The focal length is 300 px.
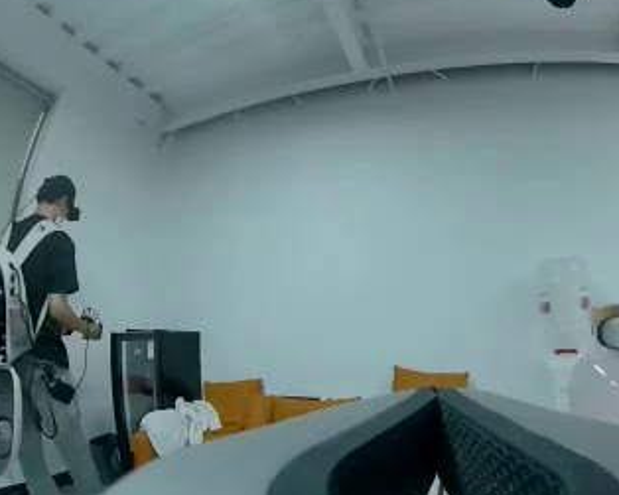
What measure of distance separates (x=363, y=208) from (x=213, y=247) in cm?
127.5

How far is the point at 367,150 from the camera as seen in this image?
2.08 m

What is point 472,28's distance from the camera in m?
1.65

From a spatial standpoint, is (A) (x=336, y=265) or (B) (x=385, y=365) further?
(A) (x=336, y=265)

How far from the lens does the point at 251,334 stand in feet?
7.23

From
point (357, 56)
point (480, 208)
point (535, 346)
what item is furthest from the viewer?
point (357, 56)

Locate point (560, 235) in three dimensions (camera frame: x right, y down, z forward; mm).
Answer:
(1454, -84, 1328)

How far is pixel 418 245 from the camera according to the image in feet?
5.75

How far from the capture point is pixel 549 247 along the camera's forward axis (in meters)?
1.35

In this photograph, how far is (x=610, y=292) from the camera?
1.11 metres

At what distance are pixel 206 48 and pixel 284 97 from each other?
76.0 centimetres

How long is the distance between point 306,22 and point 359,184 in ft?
4.07

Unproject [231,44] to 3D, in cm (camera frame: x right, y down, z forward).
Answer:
(-70.6, -153.2, 221.2)

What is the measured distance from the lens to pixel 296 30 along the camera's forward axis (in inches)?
79.32

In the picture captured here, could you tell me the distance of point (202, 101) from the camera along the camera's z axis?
9.314ft

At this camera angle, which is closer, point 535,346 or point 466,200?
point 535,346

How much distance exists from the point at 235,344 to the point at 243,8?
7.611 ft

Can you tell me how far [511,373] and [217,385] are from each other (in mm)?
1951

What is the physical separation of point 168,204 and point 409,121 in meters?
2.29

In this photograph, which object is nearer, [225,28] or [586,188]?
[586,188]

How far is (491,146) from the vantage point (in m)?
1.66

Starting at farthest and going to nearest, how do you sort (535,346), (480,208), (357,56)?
(357,56) → (480,208) → (535,346)

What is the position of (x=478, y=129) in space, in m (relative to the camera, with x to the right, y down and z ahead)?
(1.086, -0.845, 1.729)
